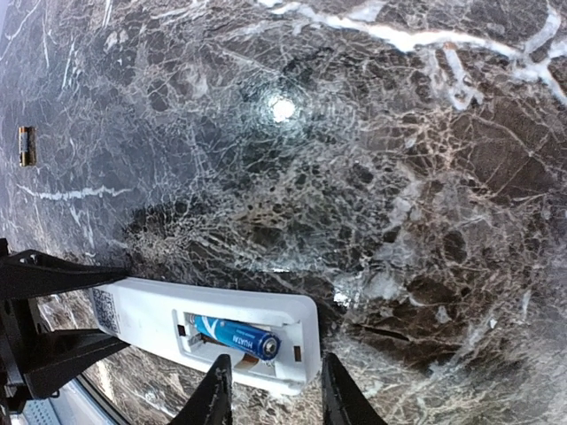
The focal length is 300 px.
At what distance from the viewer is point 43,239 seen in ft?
0.822

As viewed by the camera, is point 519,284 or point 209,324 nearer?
point 519,284

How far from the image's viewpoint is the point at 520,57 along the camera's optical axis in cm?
6.4

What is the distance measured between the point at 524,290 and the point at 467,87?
0.226 feet

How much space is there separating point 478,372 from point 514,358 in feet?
0.048

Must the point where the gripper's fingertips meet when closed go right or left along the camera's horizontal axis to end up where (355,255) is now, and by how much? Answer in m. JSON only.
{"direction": "right", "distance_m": 0.028}

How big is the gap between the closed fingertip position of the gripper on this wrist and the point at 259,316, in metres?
0.019

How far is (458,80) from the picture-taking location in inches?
3.00

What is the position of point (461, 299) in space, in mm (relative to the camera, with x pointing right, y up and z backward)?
(63, -29, -86)

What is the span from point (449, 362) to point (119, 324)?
0.164 m

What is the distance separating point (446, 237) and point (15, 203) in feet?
1.491

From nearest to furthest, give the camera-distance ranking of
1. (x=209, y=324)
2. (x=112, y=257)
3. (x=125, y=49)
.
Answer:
(x=209, y=324), (x=125, y=49), (x=112, y=257)

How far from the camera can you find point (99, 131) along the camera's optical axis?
6.54 inches

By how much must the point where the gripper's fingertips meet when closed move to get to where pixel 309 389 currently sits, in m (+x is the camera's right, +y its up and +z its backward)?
(0.015, -0.028, -0.027)

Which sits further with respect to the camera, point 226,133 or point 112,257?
point 112,257

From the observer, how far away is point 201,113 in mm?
125

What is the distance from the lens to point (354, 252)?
0.102m

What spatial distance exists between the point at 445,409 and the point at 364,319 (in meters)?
0.056

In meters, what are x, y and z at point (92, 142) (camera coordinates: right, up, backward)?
(-0.121, 0.046, -0.172)

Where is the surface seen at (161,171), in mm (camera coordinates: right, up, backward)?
(-56, 21, -142)

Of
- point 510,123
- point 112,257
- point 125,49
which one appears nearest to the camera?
point 510,123

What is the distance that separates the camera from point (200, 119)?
0.125 m

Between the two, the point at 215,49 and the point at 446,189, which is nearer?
the point at 446,189

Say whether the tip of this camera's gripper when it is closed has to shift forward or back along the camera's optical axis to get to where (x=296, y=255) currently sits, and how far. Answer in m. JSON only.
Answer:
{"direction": "forward", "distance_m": 0.020}

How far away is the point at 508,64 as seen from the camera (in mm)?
67

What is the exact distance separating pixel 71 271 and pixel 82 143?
9.2 centimetres

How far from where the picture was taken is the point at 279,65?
0.341 feet
